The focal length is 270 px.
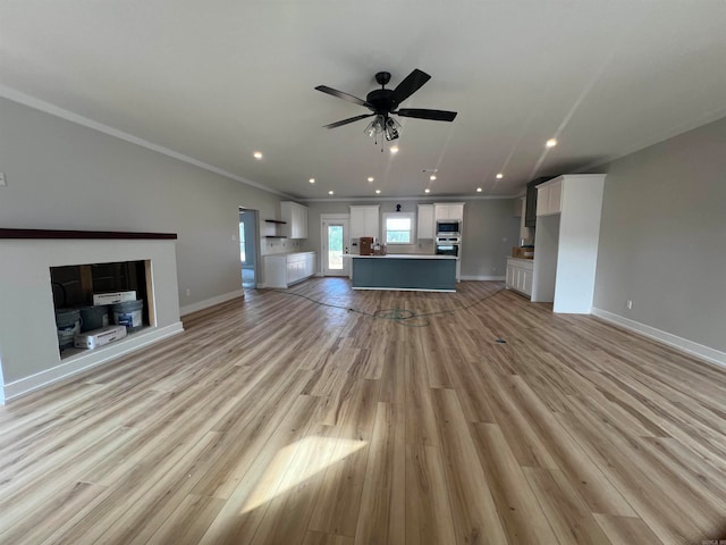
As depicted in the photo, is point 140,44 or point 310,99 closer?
point 140,44

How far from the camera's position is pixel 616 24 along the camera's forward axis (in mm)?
1708

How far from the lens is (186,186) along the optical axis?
4625 mm

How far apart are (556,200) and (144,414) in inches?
250

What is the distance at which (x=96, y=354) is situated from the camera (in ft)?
9.18

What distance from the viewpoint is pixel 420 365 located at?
9.31ft

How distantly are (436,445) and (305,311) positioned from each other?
3588mm

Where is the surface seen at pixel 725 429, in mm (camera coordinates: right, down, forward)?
(2486, 1078, 1868)

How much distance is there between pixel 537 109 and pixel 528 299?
4.27 m

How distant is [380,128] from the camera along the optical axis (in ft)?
9.16

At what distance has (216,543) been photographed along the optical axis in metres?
1.16

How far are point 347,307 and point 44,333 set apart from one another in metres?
3.82

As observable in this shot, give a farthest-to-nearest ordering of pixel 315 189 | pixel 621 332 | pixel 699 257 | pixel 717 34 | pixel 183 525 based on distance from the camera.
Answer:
pixel 315 189
pixel 621 332
pixel 699 257
pixel 717 34
pixel 183 525

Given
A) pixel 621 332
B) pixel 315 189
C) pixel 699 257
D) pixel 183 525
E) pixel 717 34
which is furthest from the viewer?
pixel 315 189

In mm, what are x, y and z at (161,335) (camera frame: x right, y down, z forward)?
(-2619, 819, 3543)

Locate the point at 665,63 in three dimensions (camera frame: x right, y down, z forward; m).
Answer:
(2.29, -1.58, 2.06)

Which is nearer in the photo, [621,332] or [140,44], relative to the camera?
[140,44]

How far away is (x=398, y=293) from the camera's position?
6539mm

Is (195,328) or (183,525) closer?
(183,525)

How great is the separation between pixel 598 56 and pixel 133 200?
17.1 ft

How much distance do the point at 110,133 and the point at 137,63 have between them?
1.89m

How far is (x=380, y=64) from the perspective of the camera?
214cm

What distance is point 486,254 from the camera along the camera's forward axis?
27.6ft
